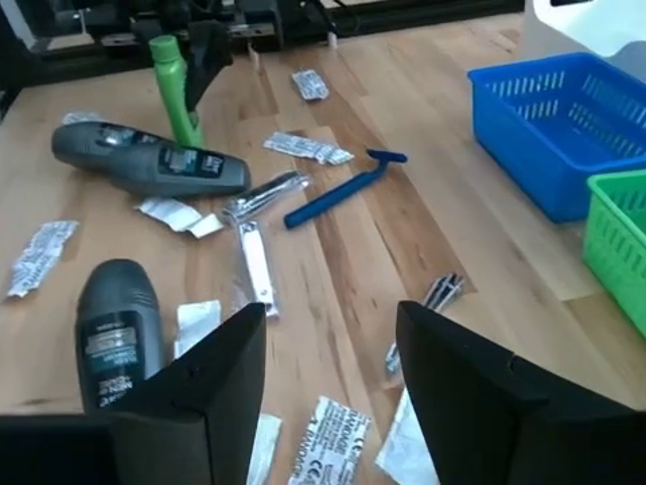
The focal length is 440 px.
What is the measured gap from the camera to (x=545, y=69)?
388 mm

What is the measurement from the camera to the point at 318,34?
23.10 inches

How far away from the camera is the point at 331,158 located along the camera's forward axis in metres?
0.391

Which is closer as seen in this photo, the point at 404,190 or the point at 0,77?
the point at 404,190

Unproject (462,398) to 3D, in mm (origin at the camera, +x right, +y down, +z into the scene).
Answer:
(23, 26, 74)

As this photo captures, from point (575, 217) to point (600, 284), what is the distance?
5.6 centimetres

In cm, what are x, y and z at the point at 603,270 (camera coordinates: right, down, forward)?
(16.9, 1.7, 27.2)

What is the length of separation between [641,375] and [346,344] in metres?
0.156

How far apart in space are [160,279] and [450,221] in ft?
0.700

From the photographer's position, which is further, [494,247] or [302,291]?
[494,247]

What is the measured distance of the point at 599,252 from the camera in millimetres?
272

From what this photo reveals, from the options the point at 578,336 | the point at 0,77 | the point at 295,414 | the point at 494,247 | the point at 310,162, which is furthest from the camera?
the point at 0,77

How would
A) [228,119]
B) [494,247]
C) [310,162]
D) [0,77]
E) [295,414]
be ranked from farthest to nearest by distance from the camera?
[0,77]
[228,119]
[310,162]
[494,247]
[295,414]

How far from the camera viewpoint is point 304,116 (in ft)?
1.481

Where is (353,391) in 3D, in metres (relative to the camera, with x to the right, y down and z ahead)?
(0.016, 0.080, 0.236)

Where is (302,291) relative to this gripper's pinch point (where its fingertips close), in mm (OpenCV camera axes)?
(-18, 14, 176)

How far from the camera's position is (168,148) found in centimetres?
34.3

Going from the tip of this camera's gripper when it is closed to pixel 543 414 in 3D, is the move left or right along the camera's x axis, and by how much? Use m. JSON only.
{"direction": "right", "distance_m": 0.025}

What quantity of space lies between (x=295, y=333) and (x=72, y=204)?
9.37 inches

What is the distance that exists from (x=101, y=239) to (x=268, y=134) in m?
0.187

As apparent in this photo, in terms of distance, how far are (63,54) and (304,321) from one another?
53.4 centimetres

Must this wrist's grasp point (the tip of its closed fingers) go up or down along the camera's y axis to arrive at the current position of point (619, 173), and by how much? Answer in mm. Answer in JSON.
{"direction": "up", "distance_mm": 61}

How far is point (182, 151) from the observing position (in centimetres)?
34.4

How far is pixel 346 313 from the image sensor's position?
0.273 metres

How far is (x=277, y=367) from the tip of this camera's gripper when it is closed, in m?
0.150

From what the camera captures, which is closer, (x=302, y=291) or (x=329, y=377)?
(x=329, y=377)

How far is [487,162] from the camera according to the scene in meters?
0.380
